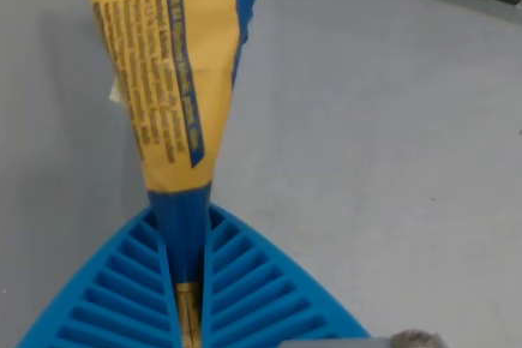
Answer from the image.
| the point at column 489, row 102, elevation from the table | 0 mm |
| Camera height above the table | 245 mm |
